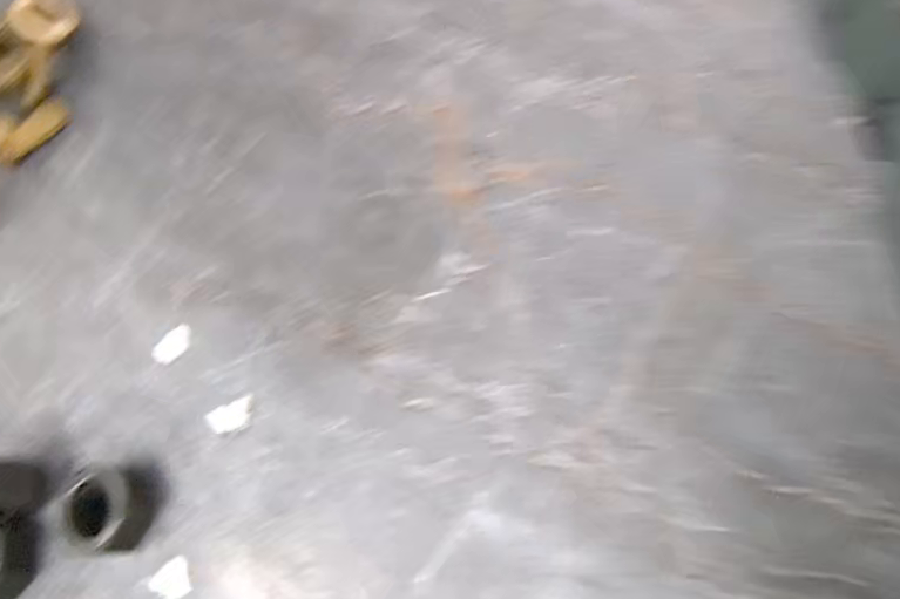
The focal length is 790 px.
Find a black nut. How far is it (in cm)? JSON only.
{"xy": [105, 504], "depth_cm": 21.7}
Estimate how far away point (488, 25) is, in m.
0.237
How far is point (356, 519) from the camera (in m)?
0.201
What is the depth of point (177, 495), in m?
0.216
